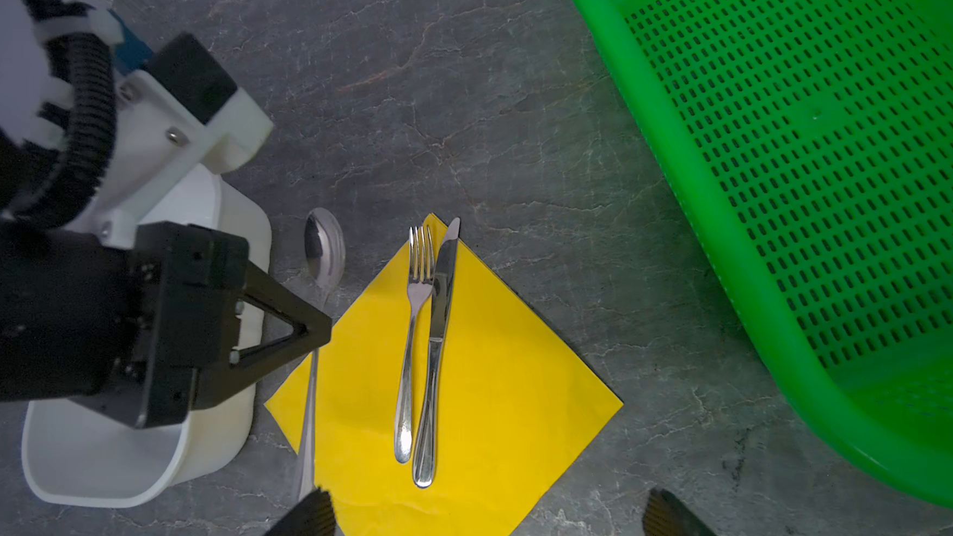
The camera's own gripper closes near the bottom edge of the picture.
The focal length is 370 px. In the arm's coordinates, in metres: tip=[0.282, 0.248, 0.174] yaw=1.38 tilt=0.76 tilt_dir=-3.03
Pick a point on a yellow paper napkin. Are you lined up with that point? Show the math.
Yellow paper napkin: at (524, 402)
Going straight down, the gripper lands at: (549, 446)
Offset right in the picture ≈ -0.015 m
Offset up in the picture ≈ 0.027 m
Picture right, in the arm's axes = (cos(yaw), sin(yaw)) = (cos(1.38), sin(1.38)) = (0.190, 0.982)
Picture up, in the arm's axes = (-sin(yaw), cos(yaw)) = (-0.982, 0.190)
Move = offset right * picture right + offset up * picture up = -0.015 * (0.190, 0.982) + 0.027 * (-0.982, 0.190) = (-0.029, -0.010) m
Target = tip + move = (0.282, 0.248) + (-0.029, -0.010) = (0.253, 0.238) m
Length of the move = sqrt((-0.029)^2 + (-0.010)^2) = 0.031 m
Lined up (within 0.02 m)? 0.031 >= 0.02, so no
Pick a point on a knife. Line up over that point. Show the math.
Knife: at (448, 248)
Going straight down, the gripper lands at: (549, 446)
Offset right in the picture ≈ -0.072 m
Offset up in the picture ≈ 0.137 m
Picture right, in the arm's axes = (cos(yaw), sin(yaw)) = (cos(1.38), sin(1.38)) = (0.190, 0.982)
Picture up, in the arm's axes = (-sin(yaw), cos(yaw)) = (-0.982, 0.190)
Move = offset right * picture right + offset up * picture up = -0.072 * (0.190, 0.982) + 0.137 * (-0.982, 0.190) = (-0.148, -0.045) m
Target = tip + move = (0.282, 0.248) + (-0.148, -0.045) = (0.134, 0.203) m
Length of the move = sqrt((-0.148)^2 + (-0.045)^2) = 0.155 m
Lined up before the move (within 0.02 m)? 0.155 >= 0.02, so no
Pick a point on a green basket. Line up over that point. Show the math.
Green basket: at (815, 105)
Going straight down, the gripper lands at: (549, 446)
Offset right in the picture ≈ 0.184 m
Offset up in the picture ≈ 0.204 m
Picture right, in the arm's axes = (cos(yaw), sin(yaw)) = (cos(1.38), sin(1.38)) = (0.190, 0.982)
Picture up, in the arm's axes = (-sin(yaw), cos(yaw)) = (-0.982, 0.190)
Move = offset right * picture right + offset up * picture up = 0.184 * (0.190, 0.982) + 0.204 * (-0.982, 0.190) = (-0.165, 0.219) m
Target = tip + move = (0.282, 0.248) + (-0.165, 0.219) = (0.117, 0.467) m
Length of the move = sqrt((-0.165)^2 + 0.219^2) = 0.274 m
Lined up before the move (within 0.02 m)? 0.274 >= 0.02, so no
